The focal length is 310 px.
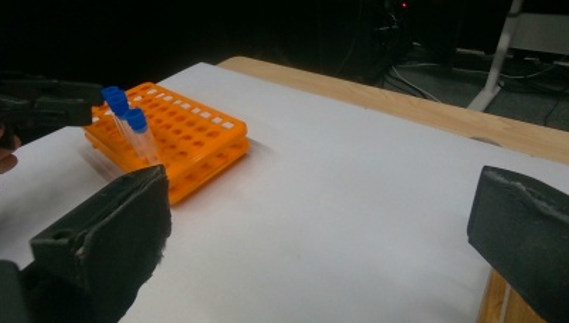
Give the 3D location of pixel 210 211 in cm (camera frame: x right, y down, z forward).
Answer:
(-7.8, 5.3, 32.3)

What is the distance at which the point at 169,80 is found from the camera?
1.988 ft

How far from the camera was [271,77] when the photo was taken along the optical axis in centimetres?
60.2

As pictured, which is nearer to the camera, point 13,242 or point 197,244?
point 197,244

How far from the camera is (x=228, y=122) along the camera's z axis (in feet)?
1.200

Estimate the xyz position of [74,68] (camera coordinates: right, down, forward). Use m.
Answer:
(-0.653, -0.289, 0.950)

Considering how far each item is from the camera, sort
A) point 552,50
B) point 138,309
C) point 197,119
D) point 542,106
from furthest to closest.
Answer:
1. point 542,106
2. point 552,50
3. point 197,119
4. point 138,309

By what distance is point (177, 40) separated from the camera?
124.3cm

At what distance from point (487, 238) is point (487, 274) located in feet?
0.653

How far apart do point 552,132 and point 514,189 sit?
0.416 meters

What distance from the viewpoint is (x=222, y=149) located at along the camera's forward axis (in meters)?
0.343

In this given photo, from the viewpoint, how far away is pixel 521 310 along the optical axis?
197mm

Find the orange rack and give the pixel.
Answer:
(186, 132)

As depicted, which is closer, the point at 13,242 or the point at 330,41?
the point at 13,242

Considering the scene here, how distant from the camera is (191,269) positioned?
27.2 cm

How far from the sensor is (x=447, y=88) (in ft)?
5.341

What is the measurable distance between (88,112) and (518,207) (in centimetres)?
34.1
